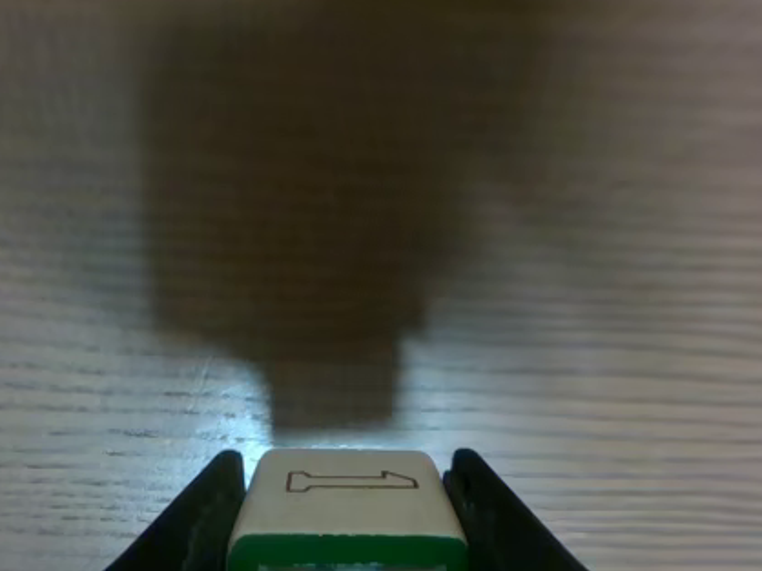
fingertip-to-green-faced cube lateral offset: Right: 0.2 cm
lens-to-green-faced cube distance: 7.2 cm
